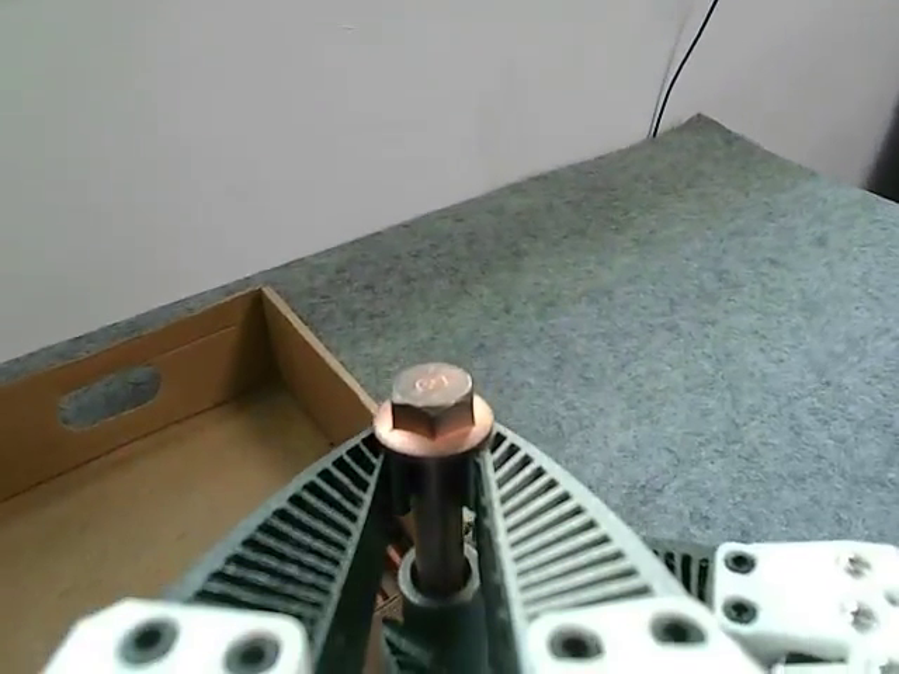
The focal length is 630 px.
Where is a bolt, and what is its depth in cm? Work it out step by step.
Pixel: (431, 399)
Endpoints: (391, 401), (472, 401)
Apparent size = 472 - 391 = 81 px
Actual size ≈ 1.5 cm
Depth = focal length * actual size / apparent size = 630 * 1.5 / 81 = 11.7 cm
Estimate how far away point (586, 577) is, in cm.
8.6
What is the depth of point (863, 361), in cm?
39.7
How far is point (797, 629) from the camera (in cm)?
11.2
